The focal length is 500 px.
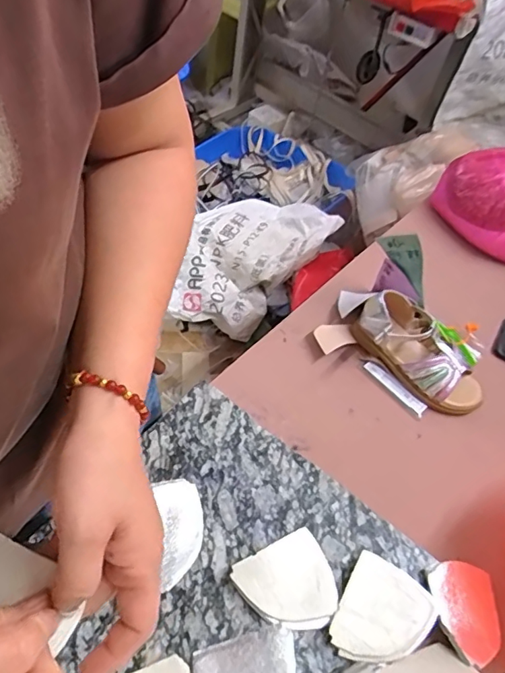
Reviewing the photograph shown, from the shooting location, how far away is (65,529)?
0.797 ft

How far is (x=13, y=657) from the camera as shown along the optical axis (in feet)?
0.69

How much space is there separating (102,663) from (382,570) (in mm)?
264

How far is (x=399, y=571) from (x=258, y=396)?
221 mm

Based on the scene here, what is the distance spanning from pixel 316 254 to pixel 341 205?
1.384 feet

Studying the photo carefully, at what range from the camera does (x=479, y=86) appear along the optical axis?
4.123ft

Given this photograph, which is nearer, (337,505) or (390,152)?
(337,505)

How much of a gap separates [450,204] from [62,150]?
0.67 meters

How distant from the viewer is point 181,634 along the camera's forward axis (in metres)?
0.40

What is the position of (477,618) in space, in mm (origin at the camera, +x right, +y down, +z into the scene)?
(193, 243, 445)

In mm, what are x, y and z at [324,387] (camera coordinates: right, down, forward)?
(82, 59, 580)

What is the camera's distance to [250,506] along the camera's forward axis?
471 mm

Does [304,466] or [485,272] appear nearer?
[304,466]

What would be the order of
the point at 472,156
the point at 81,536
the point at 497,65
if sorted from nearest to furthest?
the point at 81,536, the point at 472,156, the point at 497,65

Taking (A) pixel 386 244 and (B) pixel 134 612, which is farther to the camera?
(A) pixel 386 244

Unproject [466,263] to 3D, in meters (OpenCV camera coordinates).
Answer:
(0.314, -0.108, 0.761)

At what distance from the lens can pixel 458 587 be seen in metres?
0.45

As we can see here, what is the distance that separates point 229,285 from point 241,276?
3.7 cm

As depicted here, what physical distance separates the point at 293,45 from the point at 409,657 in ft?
6.37

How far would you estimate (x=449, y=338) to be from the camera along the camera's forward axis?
58.1cm

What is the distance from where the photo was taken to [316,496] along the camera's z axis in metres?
0.49

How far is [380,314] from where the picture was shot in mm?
574

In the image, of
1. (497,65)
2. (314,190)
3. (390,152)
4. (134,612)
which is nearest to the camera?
(134,612)
